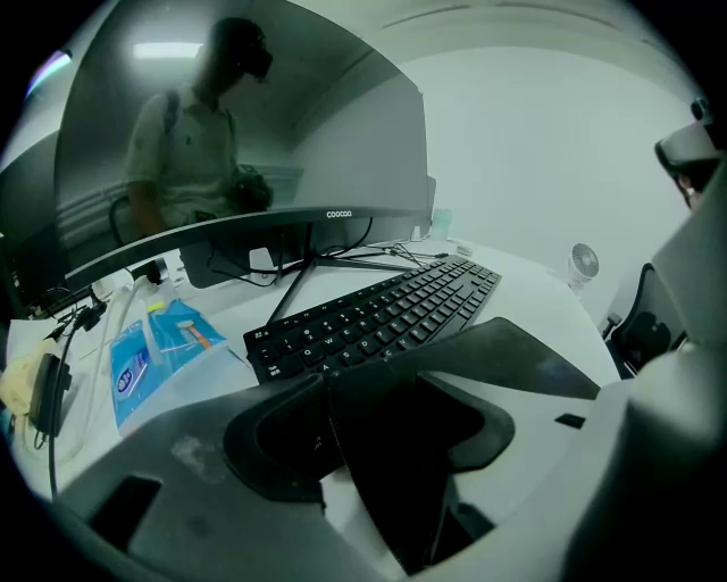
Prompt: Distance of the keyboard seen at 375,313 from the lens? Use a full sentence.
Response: Along the camera's viewing axis, the keyboard seen at 375,313 is 0.177 metres out.

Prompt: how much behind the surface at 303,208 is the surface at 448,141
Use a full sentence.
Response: Along the optical axis, the surface at 448,141 is offset behind the surface at 303,208 by 0.467 metres.

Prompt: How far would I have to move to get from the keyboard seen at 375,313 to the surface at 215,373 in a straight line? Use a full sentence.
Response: The distance of the keyboard seen at 375,313 from the surface at 215,373 is about 0.148 metres.

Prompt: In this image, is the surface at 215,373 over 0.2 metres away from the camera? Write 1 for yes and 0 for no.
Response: 0

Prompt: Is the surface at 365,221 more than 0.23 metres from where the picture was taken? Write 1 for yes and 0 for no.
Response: 1

